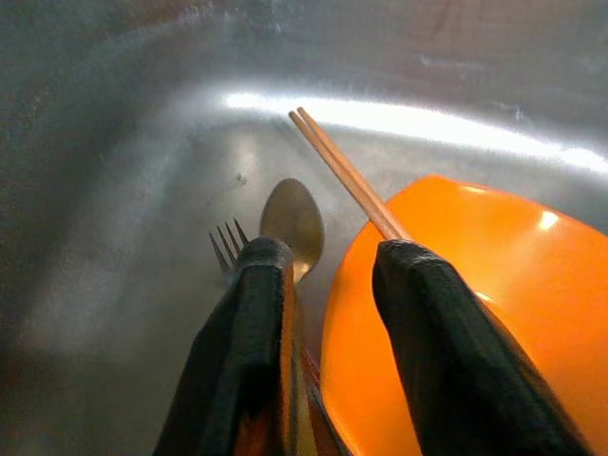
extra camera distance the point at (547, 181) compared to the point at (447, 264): 8.4 inches
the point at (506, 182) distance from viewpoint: 11.4 inches
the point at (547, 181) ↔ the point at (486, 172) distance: 1.8 inches
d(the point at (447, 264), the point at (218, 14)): 9.8 inches
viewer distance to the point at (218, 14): 10.1 inches
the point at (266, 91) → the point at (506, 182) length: 7.8 inches
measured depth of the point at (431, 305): 2.7 inches
